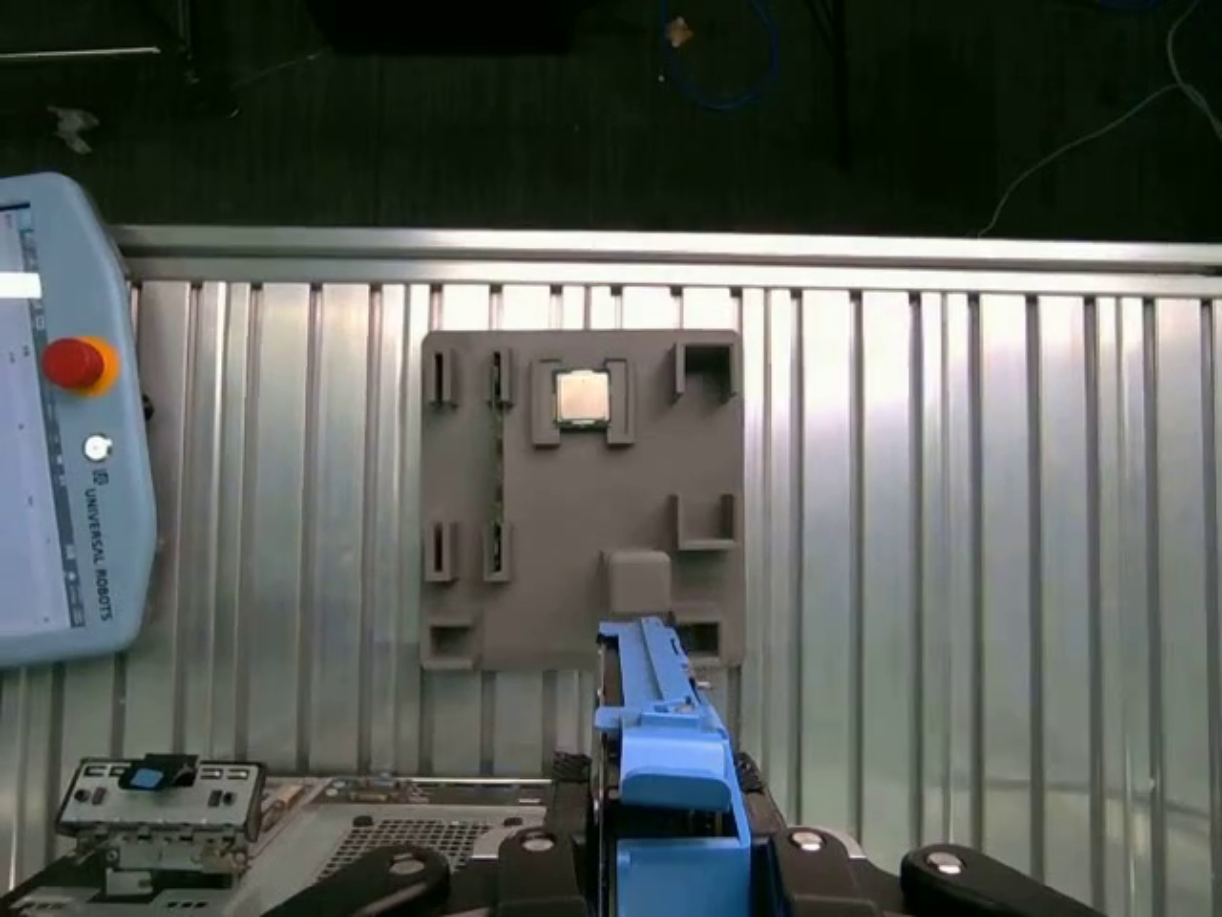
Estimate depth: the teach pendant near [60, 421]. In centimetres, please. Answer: Around 45.1 cm
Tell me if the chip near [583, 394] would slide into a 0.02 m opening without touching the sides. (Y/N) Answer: N
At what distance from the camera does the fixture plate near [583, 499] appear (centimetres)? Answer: Around 48.1 cm
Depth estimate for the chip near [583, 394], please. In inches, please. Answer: Around 18.6 in
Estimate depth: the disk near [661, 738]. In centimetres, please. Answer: Around 12.7 cm
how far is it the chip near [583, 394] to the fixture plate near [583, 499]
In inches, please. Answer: Around 2.6 in
